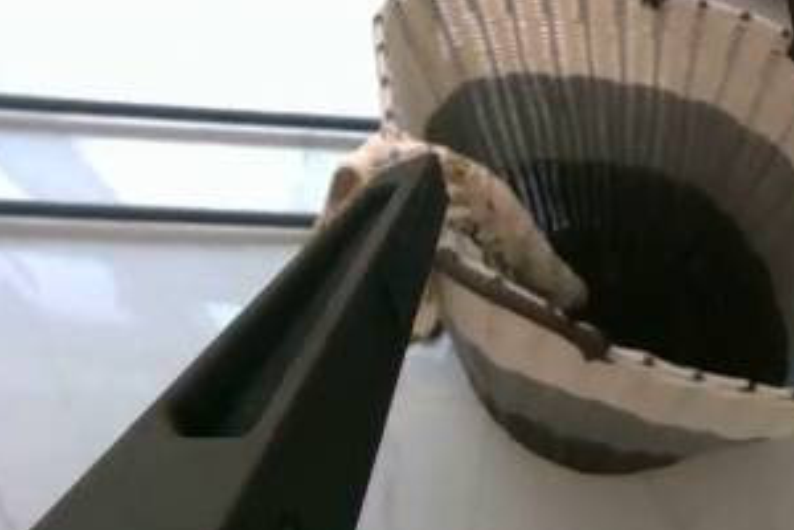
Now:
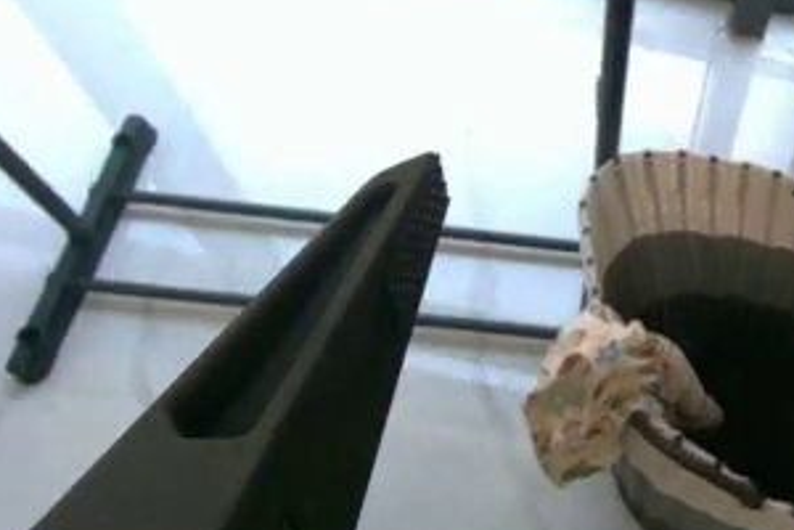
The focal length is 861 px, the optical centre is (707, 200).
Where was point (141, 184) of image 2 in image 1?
out of view
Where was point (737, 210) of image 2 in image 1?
[580, 34]
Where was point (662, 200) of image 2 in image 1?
[490, 27]
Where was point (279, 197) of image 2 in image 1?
[46, 84]
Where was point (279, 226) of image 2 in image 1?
[47, 117]
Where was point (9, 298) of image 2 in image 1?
out of view
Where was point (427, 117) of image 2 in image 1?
out of view
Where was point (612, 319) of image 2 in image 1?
[408, 136]
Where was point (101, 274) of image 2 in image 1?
out of view
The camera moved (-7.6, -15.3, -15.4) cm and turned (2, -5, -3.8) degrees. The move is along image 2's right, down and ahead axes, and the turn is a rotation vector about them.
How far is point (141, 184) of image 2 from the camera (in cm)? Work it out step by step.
Same point in image 1: out of view, so can't triangulate
Depth by eye ~ 123.9 cm
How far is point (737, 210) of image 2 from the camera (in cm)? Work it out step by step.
Same point in image 1: (580, 34)
Lens distortion: small
Corrected for the turn = (580, 34) rotated by (-2, 5, 3.8) degrees = (667, 61)
Shift in y = 61 - 210 = -149 px
Pixels from centre = 61 - 200 = -139 px
Depth = (focal length * move down - pixels from centre * move ahead) / shift = (861 * (-15.3) - (-139) * (-15.4)) / (-149) = (-13173.3 - 2140.6) / (-149) = -15313.9 / (-149) = 102.8 cm
